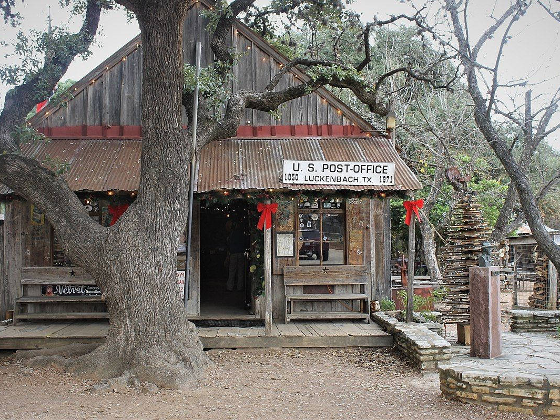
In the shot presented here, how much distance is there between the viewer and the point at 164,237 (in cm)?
751

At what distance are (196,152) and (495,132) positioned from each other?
6063mm

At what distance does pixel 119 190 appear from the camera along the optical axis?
358 inches

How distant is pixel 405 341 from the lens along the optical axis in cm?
858

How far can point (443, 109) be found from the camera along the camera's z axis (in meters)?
17.6

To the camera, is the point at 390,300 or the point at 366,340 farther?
the point at 390,300

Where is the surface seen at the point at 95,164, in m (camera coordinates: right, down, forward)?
(-3.60, -0.88, 9.84)

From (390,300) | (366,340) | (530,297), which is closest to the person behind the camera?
(366,340)

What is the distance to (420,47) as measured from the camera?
21.2 m

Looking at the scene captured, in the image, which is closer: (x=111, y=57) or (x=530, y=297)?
(x=111, y=57)

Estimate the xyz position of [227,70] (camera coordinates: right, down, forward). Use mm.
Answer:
(-1028, -2721, 9861)

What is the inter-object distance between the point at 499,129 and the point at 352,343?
12.8 m

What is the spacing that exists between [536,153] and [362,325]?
16501mm

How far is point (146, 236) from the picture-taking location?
7.39 meters

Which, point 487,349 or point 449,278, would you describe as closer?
point 487,349

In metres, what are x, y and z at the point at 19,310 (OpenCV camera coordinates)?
(-5.21, 2.02, 10.05)

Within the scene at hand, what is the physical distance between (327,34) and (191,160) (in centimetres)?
1393

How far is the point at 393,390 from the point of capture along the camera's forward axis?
708cm

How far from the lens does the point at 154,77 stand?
25.2 feet

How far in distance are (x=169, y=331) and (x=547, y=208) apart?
26.0m

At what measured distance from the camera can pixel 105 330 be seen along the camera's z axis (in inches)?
373

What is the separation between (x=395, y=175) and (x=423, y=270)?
1375cm

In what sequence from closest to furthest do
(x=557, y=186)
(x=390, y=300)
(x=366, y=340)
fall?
(x=366, y=340) → (x=390, y=300) → (x=557, y=186)
